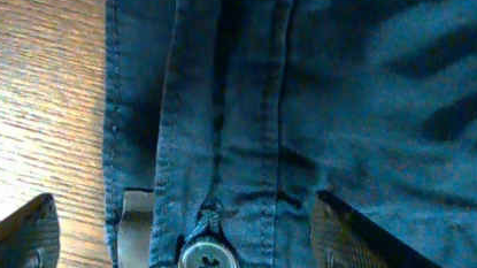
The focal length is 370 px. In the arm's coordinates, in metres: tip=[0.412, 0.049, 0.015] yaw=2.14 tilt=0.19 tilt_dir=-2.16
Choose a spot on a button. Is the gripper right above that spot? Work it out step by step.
Button: at (207, 262)
Spot straight below the gripper: (188, 182)
Gap right in the picture ≈ 0.007 m
Gap up in the picture ≈ -0.027 m
Picture right, in the arm's axes = (cos(yaw), sin(yaw)) = (cos(2.14), sin(2.14)) = (-0.539, 0.842)
Picture up, in the arm's axes = (-sin(yaw), cos(yaw)) = (-0.842, -0.539)
Move = gap right · picture right + gap up · picture up = 0.007 · (-0.539, 0.842) + (-0.027) · (-0.842, -0.539) = (0.019, 0.020) m
Goal = tip + move = (0.412, 0.049) + (0.019, 0.020) = (0.431, 0.069) m
Distance to move = √(0.019² + 0.020²) = 0.028 m
Lined up (within 0.02 m)? 0.028 ≥ 0.02, so no
